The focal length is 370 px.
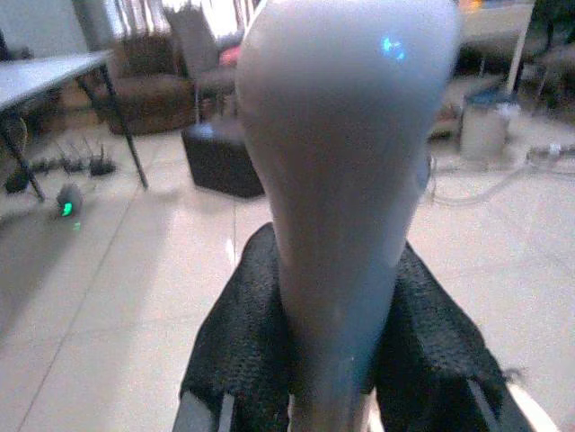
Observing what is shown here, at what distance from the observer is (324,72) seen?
0.059m

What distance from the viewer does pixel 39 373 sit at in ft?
3.159

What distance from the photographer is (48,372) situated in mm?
966

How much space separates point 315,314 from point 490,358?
32 millimetres

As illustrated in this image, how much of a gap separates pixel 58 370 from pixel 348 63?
118.2 centimetres

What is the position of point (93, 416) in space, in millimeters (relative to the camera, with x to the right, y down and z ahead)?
(-463, 469, 857)

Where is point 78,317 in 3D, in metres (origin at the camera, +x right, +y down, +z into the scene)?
(-0.649, 0.308, 1.115)

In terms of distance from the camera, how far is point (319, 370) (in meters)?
0.066

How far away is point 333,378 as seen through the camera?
0.221 feet

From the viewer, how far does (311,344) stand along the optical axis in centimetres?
6.3

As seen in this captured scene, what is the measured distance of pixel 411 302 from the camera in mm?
66

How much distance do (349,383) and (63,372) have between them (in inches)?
45.12

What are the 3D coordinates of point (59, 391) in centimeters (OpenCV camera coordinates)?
(-58.1, 44.1, 91.6)

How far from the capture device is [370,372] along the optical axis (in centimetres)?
7.0

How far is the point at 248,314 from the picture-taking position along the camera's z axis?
62mm
